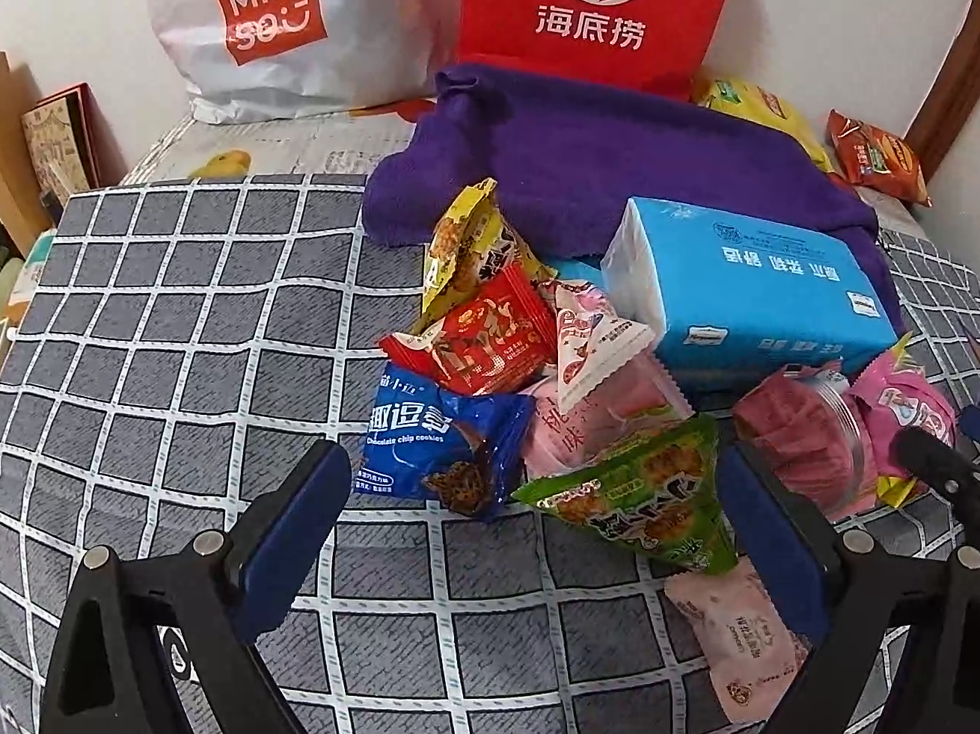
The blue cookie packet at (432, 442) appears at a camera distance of 16.2 centimeters.
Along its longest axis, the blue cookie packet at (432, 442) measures 6.0 centimeters.
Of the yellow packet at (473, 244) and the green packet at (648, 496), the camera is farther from the yellow packet.
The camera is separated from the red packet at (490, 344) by 18.8 centimeters.
